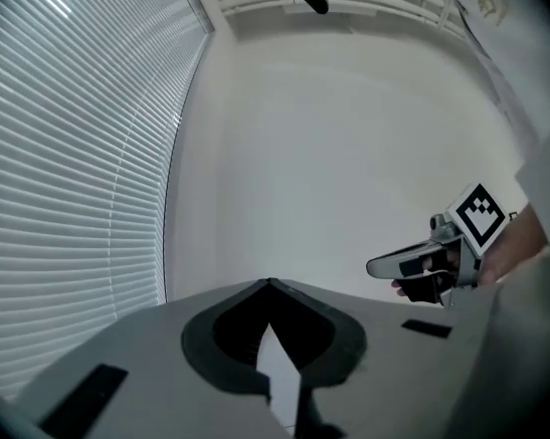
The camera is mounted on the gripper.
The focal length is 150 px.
Question: Is the spot at x=159, y=294 further back in the scene than the spot at x=229, y=87? True or false?
Answer: False

Question: Please tell me whether the spot at x=193, y=130 or the spot at x=295, y=95 is farther from the camera.
Answer: spot at x=295, y=95

Question: By what amount is the spot at x=301, y=195 deeper than the spot at x=176, y=143 in cm? Round it. Just the number.
Answer: 20

Question: Using depth, how far is the spot at x=295, y=95 from the spot at x=301, y=195 in cm? Round it. Just the number.
Answer: 57

Question: What's the camera's distance to the spot at x=337, y=128 in cm? Round it. Just the number.
Answer: 63

